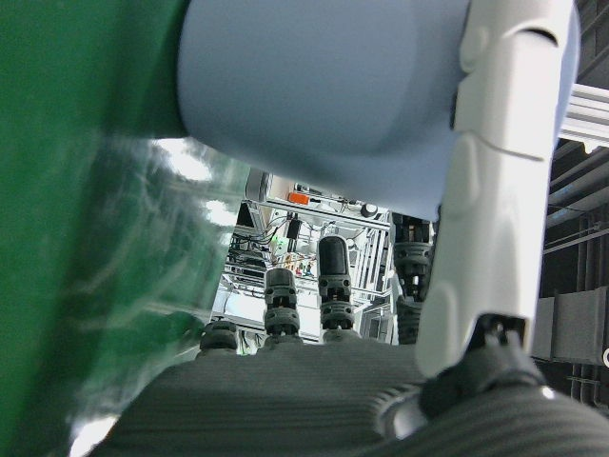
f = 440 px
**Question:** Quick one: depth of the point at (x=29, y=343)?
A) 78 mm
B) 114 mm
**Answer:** A

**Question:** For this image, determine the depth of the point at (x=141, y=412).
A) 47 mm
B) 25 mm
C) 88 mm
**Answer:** C

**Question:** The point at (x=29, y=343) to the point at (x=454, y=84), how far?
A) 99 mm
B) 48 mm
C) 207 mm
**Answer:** A

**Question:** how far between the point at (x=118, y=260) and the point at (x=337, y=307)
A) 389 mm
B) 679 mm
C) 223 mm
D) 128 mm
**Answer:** D

